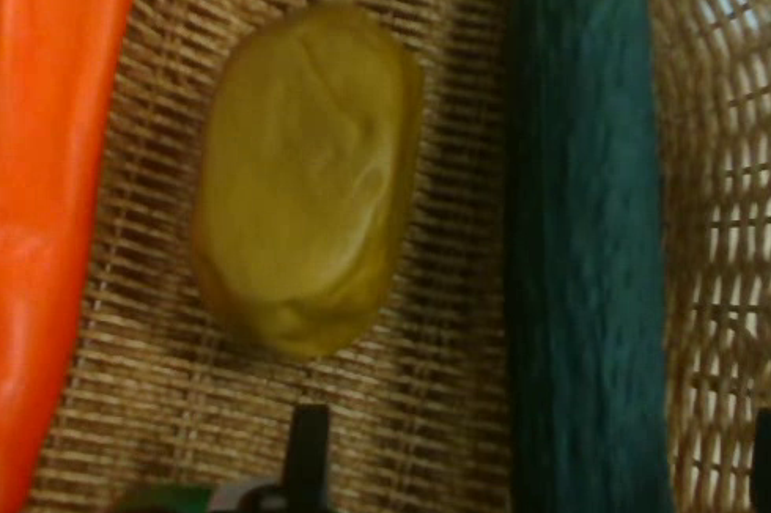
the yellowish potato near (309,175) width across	5 centimeters
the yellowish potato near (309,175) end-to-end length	9 centimeters
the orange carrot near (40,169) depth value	23 centimeters
